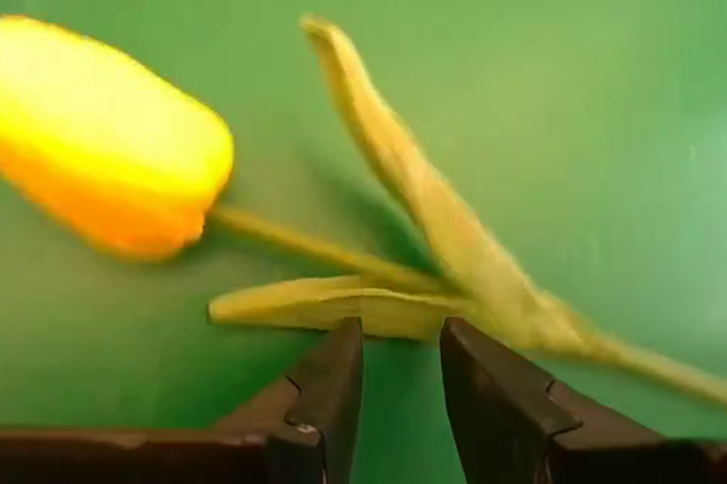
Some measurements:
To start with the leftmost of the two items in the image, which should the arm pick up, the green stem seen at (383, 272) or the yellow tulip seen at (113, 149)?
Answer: the yellow tulip
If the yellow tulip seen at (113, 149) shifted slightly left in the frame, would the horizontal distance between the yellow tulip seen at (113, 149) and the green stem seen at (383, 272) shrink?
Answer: no
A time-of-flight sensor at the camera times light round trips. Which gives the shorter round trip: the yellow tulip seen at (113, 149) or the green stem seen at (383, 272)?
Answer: the yellow tulip
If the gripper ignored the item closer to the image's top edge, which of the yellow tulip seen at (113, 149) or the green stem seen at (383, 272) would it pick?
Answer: the green stem
